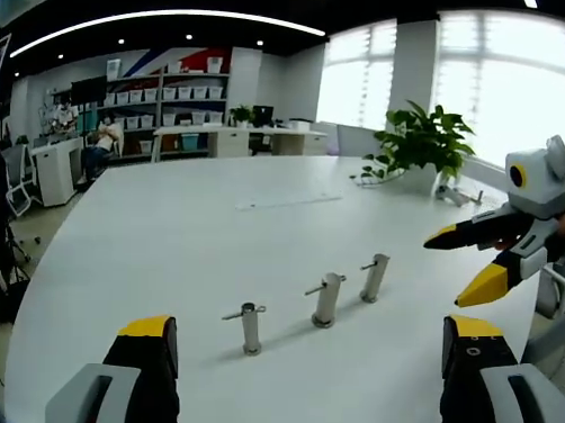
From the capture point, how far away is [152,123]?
414.9 centimetres

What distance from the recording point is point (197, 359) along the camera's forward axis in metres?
0.189

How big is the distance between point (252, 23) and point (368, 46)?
2516 mm

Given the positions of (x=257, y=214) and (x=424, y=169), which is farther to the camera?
(x=424, y=169)

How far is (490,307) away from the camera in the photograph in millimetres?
246

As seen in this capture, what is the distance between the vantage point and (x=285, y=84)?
520.6 cm

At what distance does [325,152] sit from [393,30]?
2.261m

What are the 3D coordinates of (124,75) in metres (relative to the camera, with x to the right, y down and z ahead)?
(-3.530, -2.936, 3.723)

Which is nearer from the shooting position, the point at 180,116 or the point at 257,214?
the point at 257,214

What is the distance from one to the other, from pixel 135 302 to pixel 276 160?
3.074 ft

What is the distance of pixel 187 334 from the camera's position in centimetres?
21.5

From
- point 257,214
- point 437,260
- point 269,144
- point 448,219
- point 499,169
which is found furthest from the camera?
point 269,144

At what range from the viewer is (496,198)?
1.007m

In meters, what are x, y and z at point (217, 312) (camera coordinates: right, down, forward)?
(-0.077, 0.116, 0.253)

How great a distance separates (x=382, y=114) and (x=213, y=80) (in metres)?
3.587

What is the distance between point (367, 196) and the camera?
0.713 metres

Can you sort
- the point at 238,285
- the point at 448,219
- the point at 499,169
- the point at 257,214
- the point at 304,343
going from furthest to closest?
the point at 499,169 > the point at 448,219 > the point at 257,214 > the point at 238,285 > the point at 304,343

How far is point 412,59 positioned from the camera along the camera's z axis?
2.204 m

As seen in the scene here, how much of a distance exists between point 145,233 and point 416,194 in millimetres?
880

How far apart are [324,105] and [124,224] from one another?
172.04 inches

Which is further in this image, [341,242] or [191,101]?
[191,101]

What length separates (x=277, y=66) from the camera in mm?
5050

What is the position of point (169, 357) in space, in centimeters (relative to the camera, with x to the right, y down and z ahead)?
(-4.8, 5.9, 7.7)
